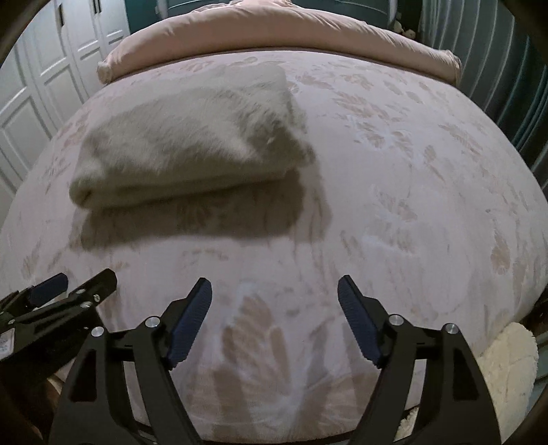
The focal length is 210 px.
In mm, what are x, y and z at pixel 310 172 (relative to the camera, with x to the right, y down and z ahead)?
(37, -52, 212)

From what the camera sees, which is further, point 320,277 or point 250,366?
point 320,277

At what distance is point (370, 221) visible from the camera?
7.08 inches

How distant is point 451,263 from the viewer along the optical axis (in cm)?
15.1

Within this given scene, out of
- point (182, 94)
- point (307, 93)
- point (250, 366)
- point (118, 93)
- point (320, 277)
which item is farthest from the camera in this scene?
point (118, 93)

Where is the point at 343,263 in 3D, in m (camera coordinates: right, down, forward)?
(0.055, 0.032, 0.160)

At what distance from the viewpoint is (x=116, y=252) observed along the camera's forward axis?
16.4 cm

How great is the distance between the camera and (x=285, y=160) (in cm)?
16.6

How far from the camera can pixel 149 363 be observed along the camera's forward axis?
0.051 m

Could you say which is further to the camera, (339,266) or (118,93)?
(118,93)

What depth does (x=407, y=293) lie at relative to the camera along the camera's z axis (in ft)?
0.469

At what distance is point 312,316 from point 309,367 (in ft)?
0.124

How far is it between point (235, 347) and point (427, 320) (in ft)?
0.509

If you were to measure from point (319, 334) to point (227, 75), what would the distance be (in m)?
0.299

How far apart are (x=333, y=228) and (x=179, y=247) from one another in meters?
0.133

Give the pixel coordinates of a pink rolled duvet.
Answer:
(281,30)

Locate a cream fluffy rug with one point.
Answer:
(506,369)

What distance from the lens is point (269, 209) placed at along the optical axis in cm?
18.8

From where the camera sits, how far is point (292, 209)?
18.7 cm
